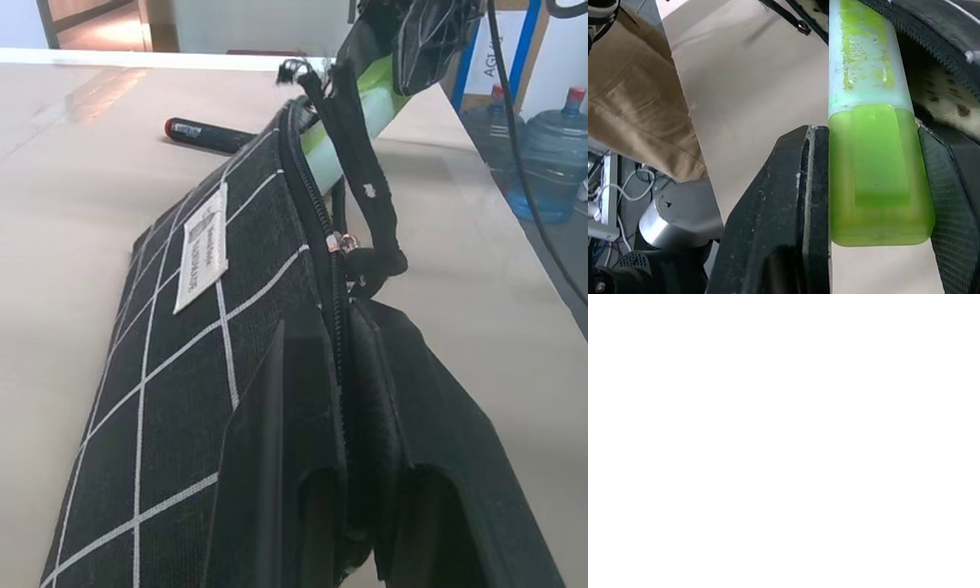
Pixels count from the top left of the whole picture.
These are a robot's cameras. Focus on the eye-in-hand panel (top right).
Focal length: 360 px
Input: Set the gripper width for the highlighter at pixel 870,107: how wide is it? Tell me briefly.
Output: Something like 2.2 centimetres.
